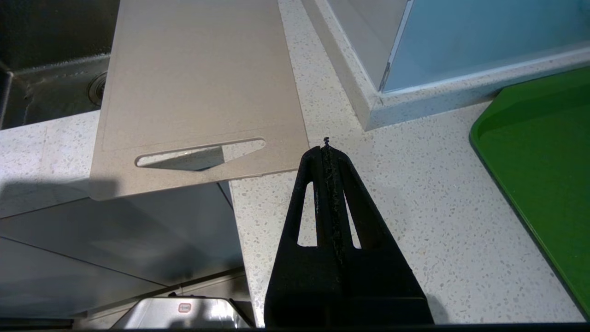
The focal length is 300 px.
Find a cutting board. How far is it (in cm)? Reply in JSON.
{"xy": [201, 90], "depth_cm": 40.9}
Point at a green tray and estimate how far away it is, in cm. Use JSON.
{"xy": [529, 137], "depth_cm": 34.8}
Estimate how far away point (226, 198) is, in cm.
41.1
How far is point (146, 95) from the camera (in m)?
0.411
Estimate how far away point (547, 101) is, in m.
0.352
